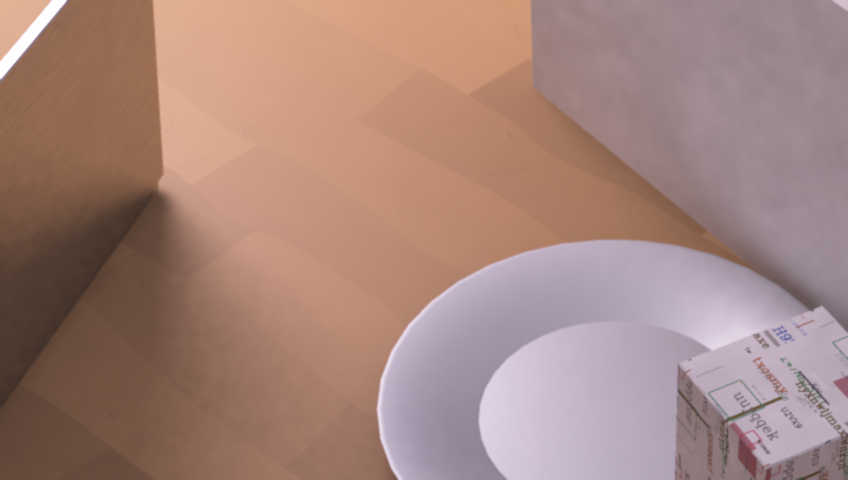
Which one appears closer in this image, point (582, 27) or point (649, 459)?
point (649, 459)

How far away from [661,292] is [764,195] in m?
0.081

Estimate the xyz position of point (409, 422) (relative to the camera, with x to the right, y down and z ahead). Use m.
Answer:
(-0.008, 0.099, 1.266)

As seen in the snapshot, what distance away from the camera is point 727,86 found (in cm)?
130.4

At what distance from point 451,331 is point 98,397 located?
0.664 ft

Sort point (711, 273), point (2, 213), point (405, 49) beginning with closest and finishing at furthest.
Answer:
point (2, 213) < point (711, 273) < point (405, 49)

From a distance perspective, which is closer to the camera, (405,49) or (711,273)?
(711,273)

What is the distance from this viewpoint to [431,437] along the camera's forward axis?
1260mm

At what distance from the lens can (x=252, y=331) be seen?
4.417 ft

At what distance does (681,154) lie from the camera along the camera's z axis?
137.9 centimetres

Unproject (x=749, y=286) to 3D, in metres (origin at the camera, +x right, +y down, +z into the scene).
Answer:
(0.186, 0.026, 1.329)

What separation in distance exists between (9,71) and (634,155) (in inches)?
16.27

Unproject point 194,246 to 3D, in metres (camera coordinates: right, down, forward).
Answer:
(-0.138, 0.004, 1.404)

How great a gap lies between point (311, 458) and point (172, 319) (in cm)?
14.2

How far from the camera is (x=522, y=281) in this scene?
4.413 ft

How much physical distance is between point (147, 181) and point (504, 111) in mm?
234

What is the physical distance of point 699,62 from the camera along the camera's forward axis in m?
1.319

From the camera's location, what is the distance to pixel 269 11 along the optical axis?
1.579 m

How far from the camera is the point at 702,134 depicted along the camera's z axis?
4.425 ft

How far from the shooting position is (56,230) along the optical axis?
1.311 m

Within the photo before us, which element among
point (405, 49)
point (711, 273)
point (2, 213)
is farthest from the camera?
point (405, 49)

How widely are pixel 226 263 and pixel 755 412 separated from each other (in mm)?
482
